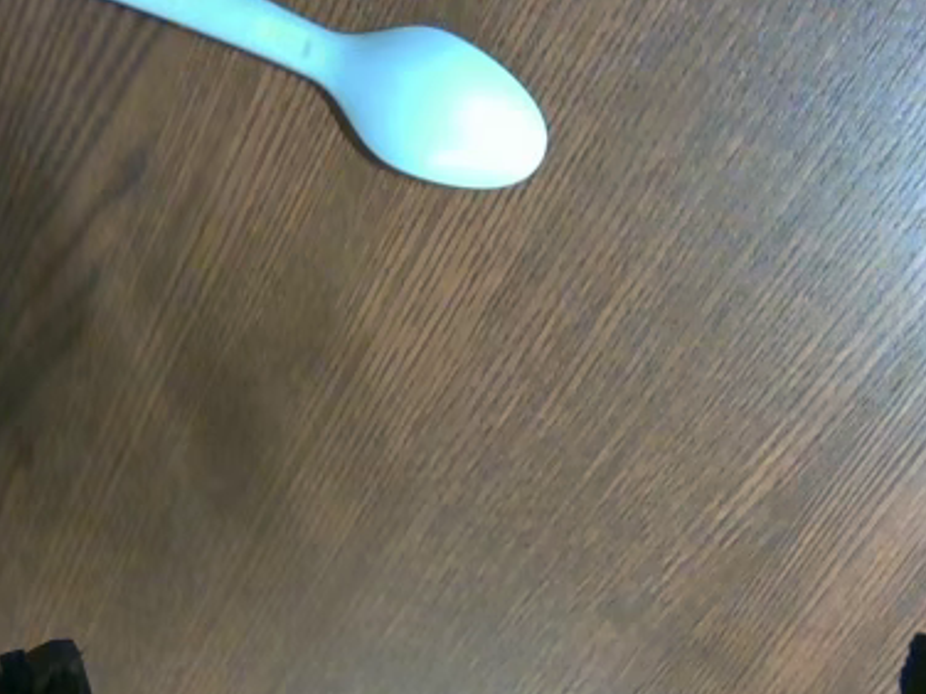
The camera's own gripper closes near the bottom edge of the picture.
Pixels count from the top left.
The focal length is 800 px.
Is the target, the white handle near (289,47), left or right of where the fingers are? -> left
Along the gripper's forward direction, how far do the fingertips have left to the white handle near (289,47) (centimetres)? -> 14.1cm
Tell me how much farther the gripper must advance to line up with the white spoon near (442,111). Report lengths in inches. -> 5.1in
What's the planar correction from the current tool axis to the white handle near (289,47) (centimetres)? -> 4.7cm left and 6.7cm up
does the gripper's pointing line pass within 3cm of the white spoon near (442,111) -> nope
